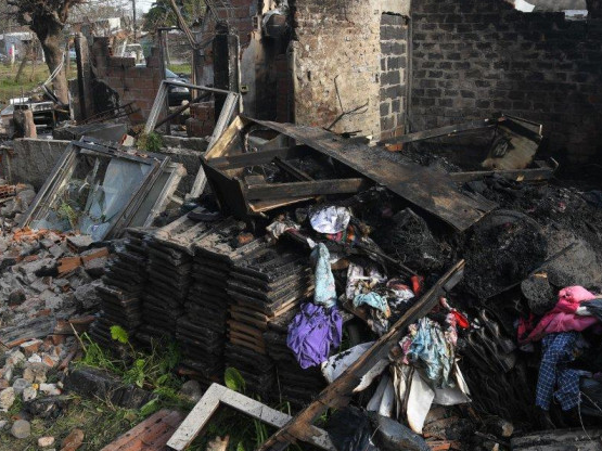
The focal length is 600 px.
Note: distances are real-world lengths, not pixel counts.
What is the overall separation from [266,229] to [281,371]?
1.04 meters

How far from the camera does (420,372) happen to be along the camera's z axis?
12.0 feet

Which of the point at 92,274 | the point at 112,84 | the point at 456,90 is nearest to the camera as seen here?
the point at 92,274

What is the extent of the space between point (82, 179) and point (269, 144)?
2.83m

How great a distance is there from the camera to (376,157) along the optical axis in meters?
5.12

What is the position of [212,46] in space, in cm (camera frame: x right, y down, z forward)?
(-124, -252, 855)

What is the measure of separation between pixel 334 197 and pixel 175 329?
1.54 meters

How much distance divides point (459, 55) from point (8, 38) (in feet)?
107

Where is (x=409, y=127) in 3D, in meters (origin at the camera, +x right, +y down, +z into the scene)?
(1.73, -1.57, 9.52)

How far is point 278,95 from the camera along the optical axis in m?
8.12

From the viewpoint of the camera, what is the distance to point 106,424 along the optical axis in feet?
13.3

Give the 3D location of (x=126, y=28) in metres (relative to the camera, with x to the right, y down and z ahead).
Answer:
(-7.67, -8.68, 27.10)

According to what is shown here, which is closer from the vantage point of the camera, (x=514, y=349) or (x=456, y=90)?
(x=514, y=349)

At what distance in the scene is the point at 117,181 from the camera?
7.11 metres

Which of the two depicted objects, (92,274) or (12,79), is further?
(12,79)

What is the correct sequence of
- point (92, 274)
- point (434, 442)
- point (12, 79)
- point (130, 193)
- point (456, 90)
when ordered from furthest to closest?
point (12, 79), point (456, 90), point (130, 193), point (92, 274), point (434, 442)

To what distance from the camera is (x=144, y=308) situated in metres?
4.62

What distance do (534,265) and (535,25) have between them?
5386 mm

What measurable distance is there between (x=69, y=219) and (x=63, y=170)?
2.05 feet

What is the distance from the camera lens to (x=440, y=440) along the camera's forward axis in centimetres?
359

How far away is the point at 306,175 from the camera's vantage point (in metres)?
4.87

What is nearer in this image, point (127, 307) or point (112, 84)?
point (127, 307)

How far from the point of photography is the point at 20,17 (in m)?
15.7
